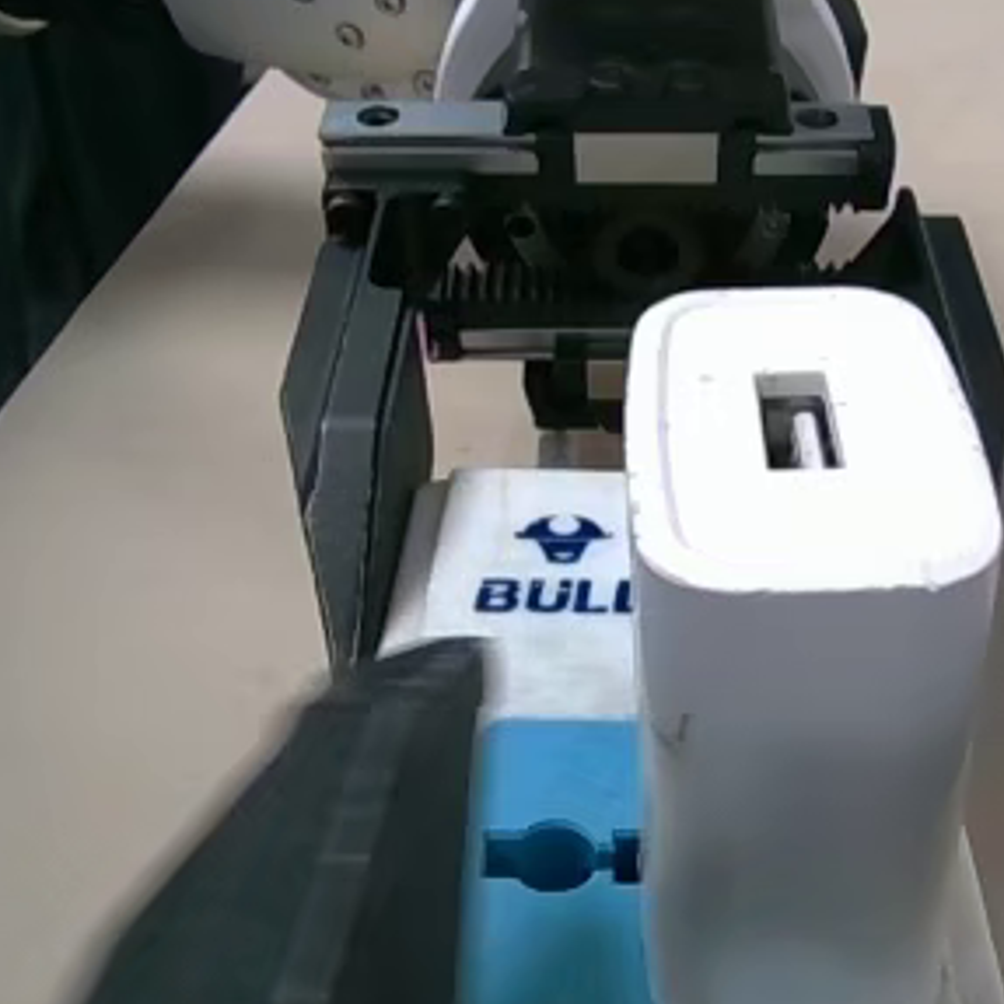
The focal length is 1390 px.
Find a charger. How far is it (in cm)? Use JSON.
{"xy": [809, 655], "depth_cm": 8.8}
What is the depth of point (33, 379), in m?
0.269
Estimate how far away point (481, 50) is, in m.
0.186
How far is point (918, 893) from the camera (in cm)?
10.1
